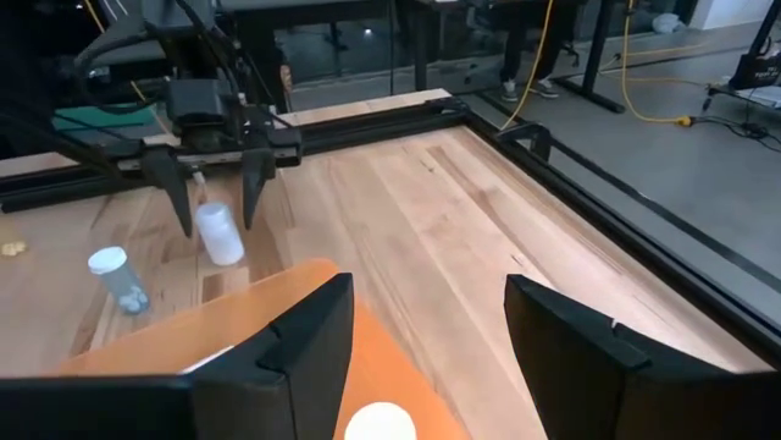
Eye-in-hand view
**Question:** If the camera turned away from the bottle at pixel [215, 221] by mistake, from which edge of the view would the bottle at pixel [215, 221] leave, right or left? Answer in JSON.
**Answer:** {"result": "left"}

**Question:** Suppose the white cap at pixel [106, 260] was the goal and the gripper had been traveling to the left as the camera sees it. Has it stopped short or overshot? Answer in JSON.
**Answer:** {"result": "stopped short"}

